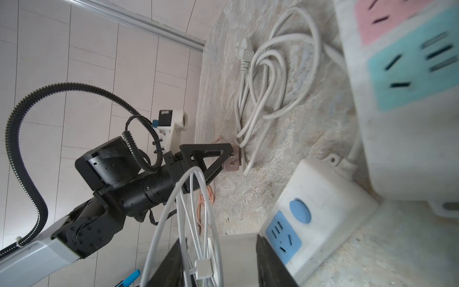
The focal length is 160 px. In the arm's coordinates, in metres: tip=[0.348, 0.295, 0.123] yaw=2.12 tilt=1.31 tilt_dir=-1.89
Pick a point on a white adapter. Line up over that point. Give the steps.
White adapter: pixel (322, 207)
Where the gripper would land: (312, 240)
Error right in the picture: about 0.015 m
Error up in the picture: about 0.021 m
Picture right, in the arm's axes = (cos(yaw), sin(yaw)) = (cos(2.12), sin(2.12)) = (-0.522, 0.853)
Picture up, in the arm's axes = (-sin(yaw), cos(yaw)) = (-0.853, -0.522)
Move = error right * picture right + error up * picture up = 0.015 * (-0.522, 0.853) + 0.021 * (-0.853, -0.522) = (-0.026, 0.002) m
Goal = tip + move = (0.348, 0.295) + (-0.026, 0.002) = (0.322, 0.297) m
Length of the move = sqrt((-0.026)^2 + 0.002^2) = 0.026 m
Lined up before moving (within 0.02 m)? 0.026 >= 0.02, so no
